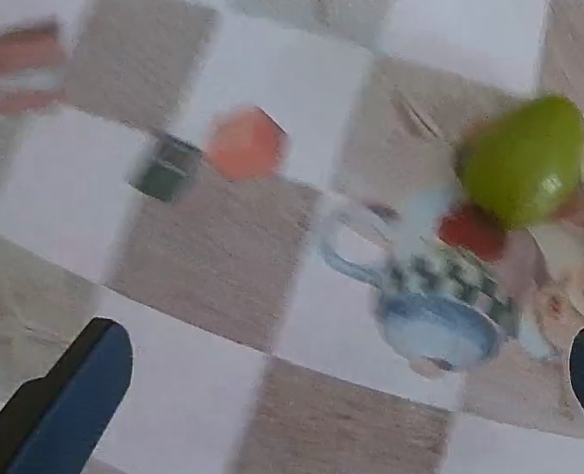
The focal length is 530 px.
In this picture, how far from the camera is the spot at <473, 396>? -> 16.7 cm
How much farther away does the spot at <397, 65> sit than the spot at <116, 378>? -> 8.9 cm
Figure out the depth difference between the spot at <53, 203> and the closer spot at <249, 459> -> 2.7 cm
